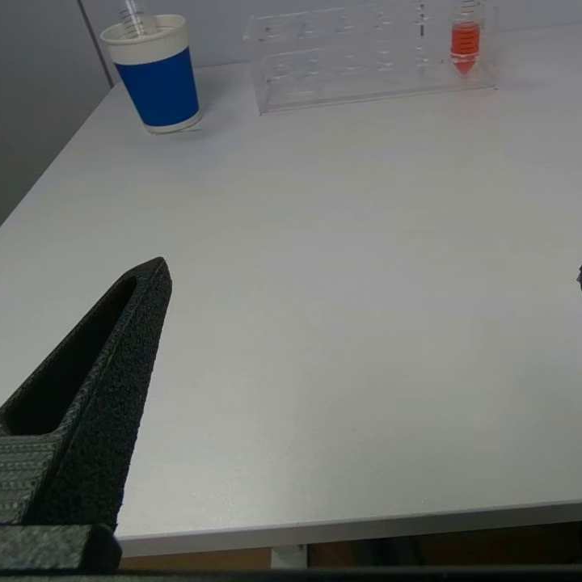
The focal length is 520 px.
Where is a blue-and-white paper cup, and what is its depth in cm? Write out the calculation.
Position in the image: (152, 55)
Endpoints: (144, 35), (165, 131)
Apparent span = sqrt((165 - 144)^2 + (131 - 35)^2) = 98 px
Physical span ≈ 8.9 cm
Distance from the camera = focal length * physical span / apparent span = 520 * 8.9 / 98 = 47.2 cm
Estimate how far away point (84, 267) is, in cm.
36.2
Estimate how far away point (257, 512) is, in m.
0.22
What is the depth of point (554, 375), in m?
0.25
